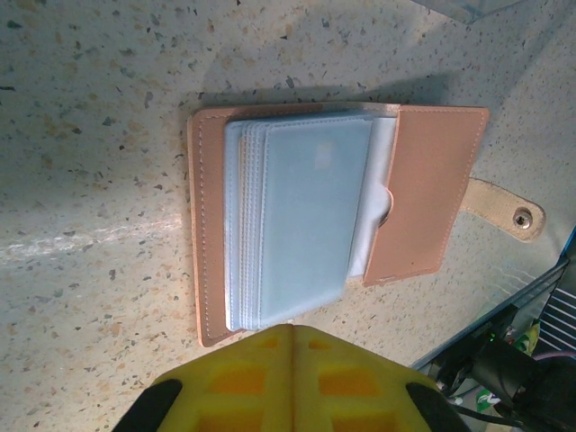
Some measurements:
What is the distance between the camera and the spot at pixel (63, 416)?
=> It's 13.5 cm away.
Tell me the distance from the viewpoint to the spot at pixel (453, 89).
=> Roughly 20.2 cm from the viewpoint.
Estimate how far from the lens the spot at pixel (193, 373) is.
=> 6.6 cm from the camera.
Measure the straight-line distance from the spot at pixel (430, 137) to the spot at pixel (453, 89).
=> 4.9 cm or so.
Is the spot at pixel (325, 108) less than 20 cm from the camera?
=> yep
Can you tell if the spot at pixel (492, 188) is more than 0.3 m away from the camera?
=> nope
